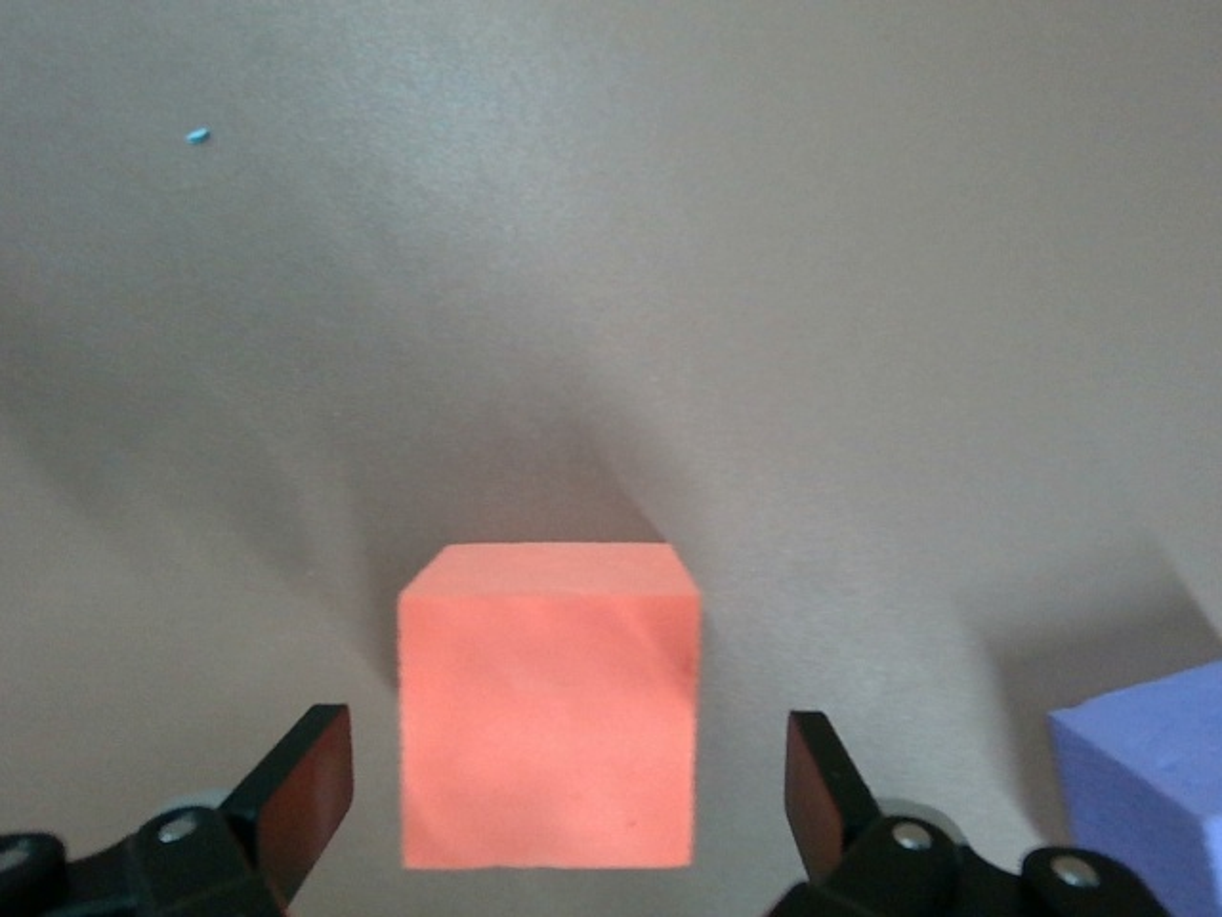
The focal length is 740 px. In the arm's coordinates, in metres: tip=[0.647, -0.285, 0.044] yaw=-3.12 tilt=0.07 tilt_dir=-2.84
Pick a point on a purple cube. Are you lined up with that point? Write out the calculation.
Purple cube: at (1146, 786)
Where the gripper would land: (570, 746)
Error right in the picture ≈ 0.142 m
Error up in the picture ≈ -0.021 m
Picture right, in the arm's axes = (cos(yaw), sin(yaw)) = (cos(-3.12), sin(-3.12)) = (-1.000, -0.022)
Picture up, in the arm's axes = (-sin(yaw), cos(yaw)) = (0.022, -1.000)
Move = error right × picture right + error up × picture up = 0.142 × (-1.000, -0.022) + (-0.021) × (0.022, -1.000) = (-0.142, 0.018) m
New position = tip + move = (0.647, -0.285) + (-0.142, 0.018) = (0.505, -0.267) m
Length of the move = √((-0.142)² + 0.018²) = 0.143 m
Lined up (within 0.02 m)? 0.143 ≥ 0.02, so no
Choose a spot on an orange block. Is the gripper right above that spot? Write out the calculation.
Orange block: at (550, 703)
Where the gripper would land: (570, 746)
Error right in the picture ≈ -0.004 m
Error up in the picture ≈ 0.015 m
Picture right, in the arm's axes = (cos(yaw), sin(yaw)) = (cos(-3.12), sin(-3.12)) = (-1.000, -0.022)
Picture up, in the arm's axes = (-sin(yaw), cos(yaw)) = (0.022, -1.000)
Move = error right × picture right + error up × picture up = -0.004 × (-1.000, -0.022) + 0.015 × (0.022, -1.000) = (0.004, -0.015) m
New position = tip + move = (0.647, -0.285) + (0.004, -0.015) = (0.651, -0.300) m
Length of the move = √(0.004² + (-0.015)²) = 0.016 m
Lined up (within 0.02 m)? 0.016 < 0.02, so yes
